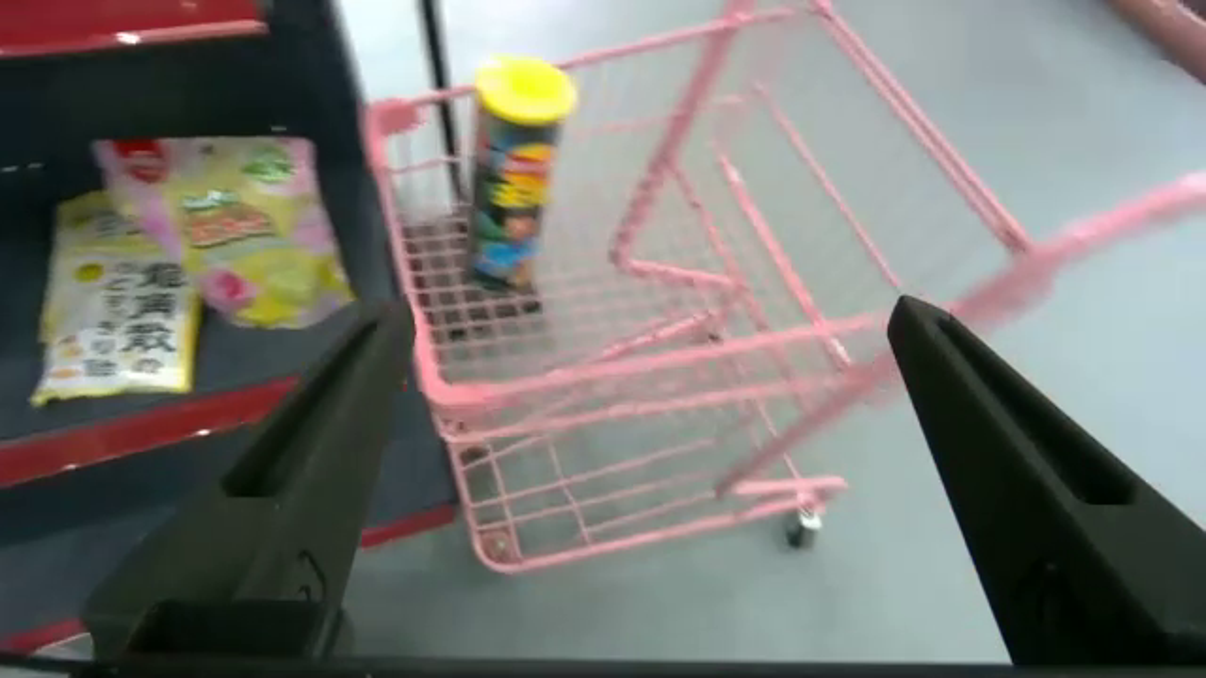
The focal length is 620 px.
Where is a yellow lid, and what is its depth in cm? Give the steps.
Position in the image: (524, 87)
Opposite edges: (477, 91), (575, 91)
Apparent span = 575 - 477 = 98 px
Physical span ~ 7.1 cm
Distance = focal length * physical span / apparent span = 620 * 7.1 / 98 = 44.9 cm
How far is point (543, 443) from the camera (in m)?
1.141
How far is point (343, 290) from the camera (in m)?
0.666
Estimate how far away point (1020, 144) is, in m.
1.908
